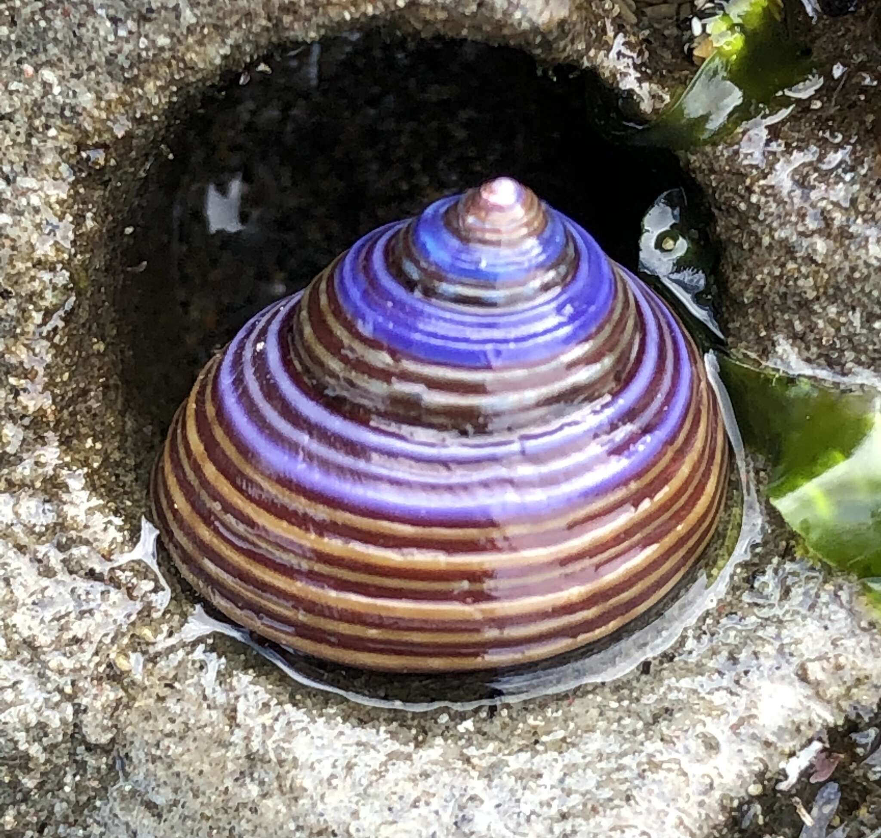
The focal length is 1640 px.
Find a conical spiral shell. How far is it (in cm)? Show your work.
Location: (447, 447)
Edge pixels: (160, 526), (706, 380)
Apparent size = √((706 - 160)² + (526 - 380)²) = 565 px
Real size ≈ 2.4 cm
Depth = focal length × real size / apparent size = 1640 × 2.4 / 565 = 7.0 cm
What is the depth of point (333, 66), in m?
0.076
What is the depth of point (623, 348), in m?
0.069
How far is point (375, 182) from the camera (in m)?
0.082
